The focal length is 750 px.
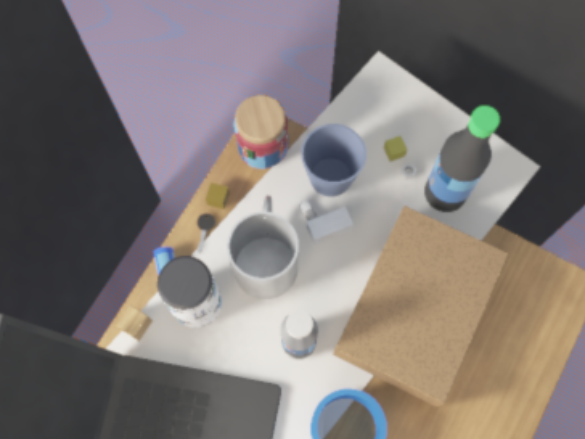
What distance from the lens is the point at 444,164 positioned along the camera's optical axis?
91.9cm

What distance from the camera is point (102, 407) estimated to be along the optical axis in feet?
3.061

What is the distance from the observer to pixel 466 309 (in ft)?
3.077

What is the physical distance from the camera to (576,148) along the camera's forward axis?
4.310 feet

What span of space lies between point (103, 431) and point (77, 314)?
3.294 feet

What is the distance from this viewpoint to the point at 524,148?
55.17 inches

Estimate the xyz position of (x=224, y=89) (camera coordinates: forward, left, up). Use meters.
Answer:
(2.150, 0.196, 0.374)

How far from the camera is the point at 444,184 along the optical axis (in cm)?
95.4

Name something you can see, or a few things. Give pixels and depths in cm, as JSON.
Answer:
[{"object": "can", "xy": [190, 291], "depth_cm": 87.6}, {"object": "bottle", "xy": [299, 335], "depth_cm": 84.3}, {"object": "block", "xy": [134, 324], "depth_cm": 95.0}]

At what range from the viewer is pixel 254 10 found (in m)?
2.233

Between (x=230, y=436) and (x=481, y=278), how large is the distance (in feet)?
1.221

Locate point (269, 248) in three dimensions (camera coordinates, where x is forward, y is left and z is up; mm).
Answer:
(1016, 32, -39)

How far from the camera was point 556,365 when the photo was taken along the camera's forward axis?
38.24 inches
